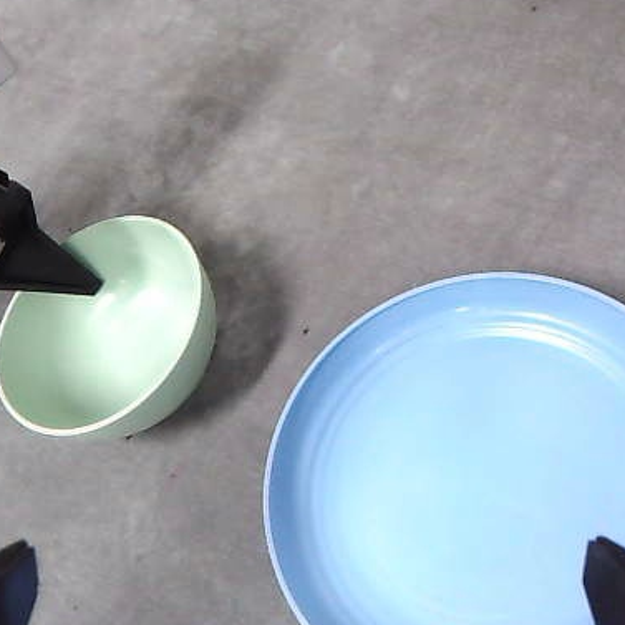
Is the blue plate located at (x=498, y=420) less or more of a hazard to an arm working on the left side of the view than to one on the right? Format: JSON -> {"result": "less"}
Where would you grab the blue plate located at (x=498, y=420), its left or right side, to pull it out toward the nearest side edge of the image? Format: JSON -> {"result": "right"}
